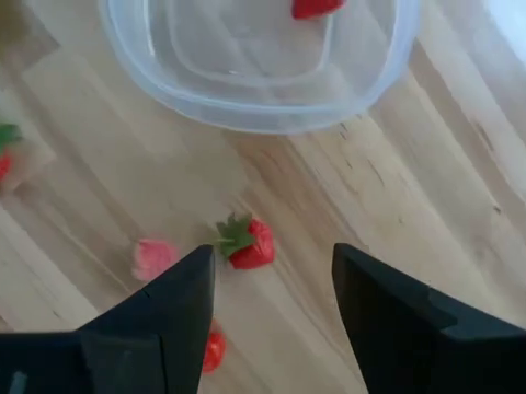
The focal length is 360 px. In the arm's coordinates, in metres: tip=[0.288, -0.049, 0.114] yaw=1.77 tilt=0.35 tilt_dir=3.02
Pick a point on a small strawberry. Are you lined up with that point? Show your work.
Small strawberry: at (247, 241)
Going straight down, the gripper lands at: (241, 225)
Gap right in the picture: about 0.002 m
Gap up in the picture: about -0.009 m
Picture right, in the arm's axes = (cos(yaw), sin(yaw)) = (cos(1.77), sin(1.77)) = (-0.198, 0.980)
Picture up, in the arm's axes = (-sin(yaw), cos(yaw)) = (-0.980, -0.198)
Move = gap right * picture right + gap up * picture up = 0.002 * (-0.198, 0.980) + (-0.009) * (-0.980, -0.198) = (0.008, 0.004) m
Target = tip + move = (0.288, -0.049) + (0.008, 0.004) = (0.296, -0.045) m
Length of the move = sqrt(0.008^2 + 0.004^2) = 0.009 m
Lined up (within 0.02 m)? 0.009 < 0.02, so yes
